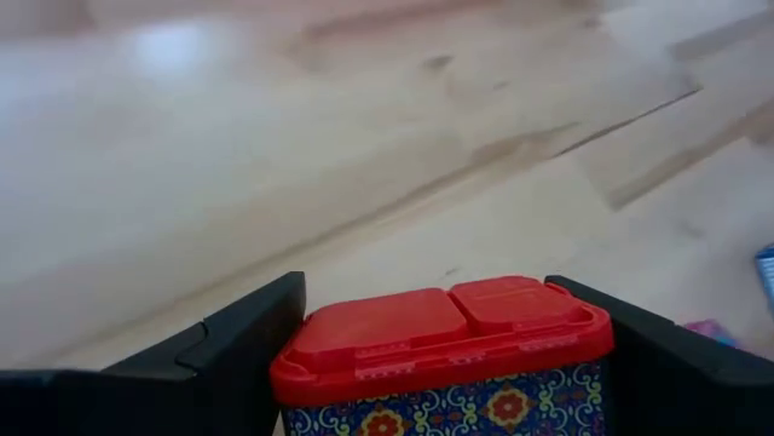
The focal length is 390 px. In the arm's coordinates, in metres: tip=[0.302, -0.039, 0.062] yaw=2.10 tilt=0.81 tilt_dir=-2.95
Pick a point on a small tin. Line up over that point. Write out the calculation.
Small tin: pixel (446, 351)
Spot straight below the gripper: (426, 290)
Gap right in the picture ≈ -0.012 m (measured parallel to the ground, though from here the point appears right of the landing spot)
Gap up in the picture ≈ -0.020 m
Picture right, in the arm's axes = (cos(yaw), sin(yaw)) = (cos(2.10), sin(2.10)) = (-0.505, 0.863)
Picture up, in the arm's axes = (-sin(yaw), cos(yaw)) = (-0.863, -0.505)
Move = gap right × picture right + gap up × picture up = -0.012 × (-0.505, 0.863) + (-0.020) × (-0.863, -0.505) = (0.023, 0.000) m
New position = tip + move = (0.302, -0.039) + (0.023, 0.000) = (0.325, -0.039) m
Distance to move = √(0.023² + 0.000²) = 0.023 m
Lined up before the move (within 0.02 m)? 0.023 ≥ 0.02, so no
